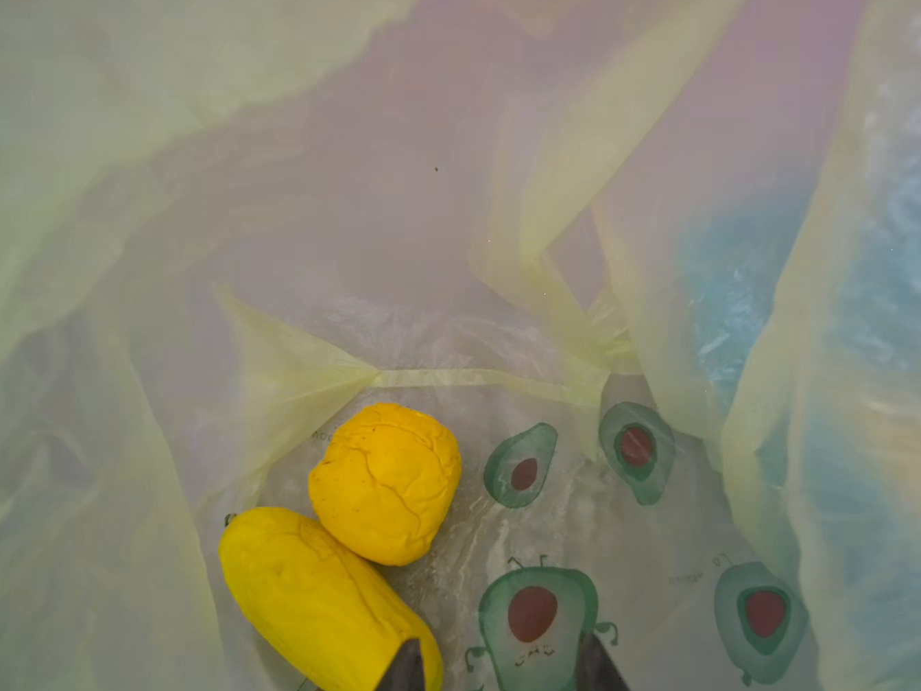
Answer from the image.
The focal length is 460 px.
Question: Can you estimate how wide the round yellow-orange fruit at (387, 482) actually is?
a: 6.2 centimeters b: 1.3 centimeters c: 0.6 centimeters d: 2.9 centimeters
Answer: a: 6.2 centimeters

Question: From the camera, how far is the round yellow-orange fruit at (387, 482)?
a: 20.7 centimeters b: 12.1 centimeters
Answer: a: 20.7 centimeters

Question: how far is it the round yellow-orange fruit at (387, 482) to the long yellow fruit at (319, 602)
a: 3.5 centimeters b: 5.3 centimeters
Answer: b: 5.3 centimeters

